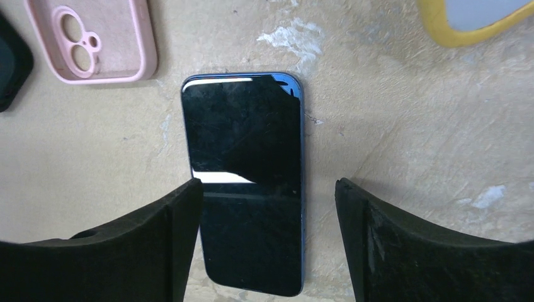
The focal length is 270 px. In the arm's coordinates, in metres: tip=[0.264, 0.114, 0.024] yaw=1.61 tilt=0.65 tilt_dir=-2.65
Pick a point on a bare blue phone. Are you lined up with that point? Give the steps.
Bare blue phone: pixel (242, 182)
Where the gripper would land if lowered straight down: (274, 177)
Gap right in the image ≈ -0.019 m
Gap up in the image ≈ -0.006 m
Image right, in the arm's axes = (cos(yaw), sin(yaw)) = (cos(1.61), sin(1.61)) = (-0.039, 0.999)
Image up, in the arm's axes = (-sin(yaw), cos(yaw)) = (-0.999, -0.039)
Move = gap right × image right + gap up × image up = -0.019 × (-0.039, 0.999) + (-0.006) × (-0.999, -0.039) = (0.007, -0.019) m
Target = tip + move = (0.264, 0.114) + (0.007, -0.019) = (0.271, 0.095) m
Distance to move = √(0.007² + (-0.019)²) = 0.02025 m
Lined up (within 0.02 m)? 0.02025 ≥ 0.02, so no
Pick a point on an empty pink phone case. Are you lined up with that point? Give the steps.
Empty pink phone case: pixel (94, 39)
Where the gripper would land if lowered straight down: (274, 177)
Gap right in the image ≈ -0.116 m
Gap up in the image ≈ 0.077 m
Image right, in the arm's axes = (cos(yaw), sin(yaw)) = (cos(1.61), sin(1.61)) = (-0.039, 0.999)
Image up, in the arm's axes = (-sin(yaw), cos(yaw)) = (-0.999, -0.039)
Move = gap right × image right + gap up × image up = -0.116 × (-0.039, 0.999) + 0.077 × (-0.999, -0.039) = (-0.072, -0.119) m
Target = tip + move = (0.264, 0.114) + (-0.072, -0.119) = (0.192, -0.005) m
Distance to move = √((-0.072)² + (-0.119)²) = 0.139 m
Lined up (within 0.02 m)? 0.139 ≥ 0.02, so no
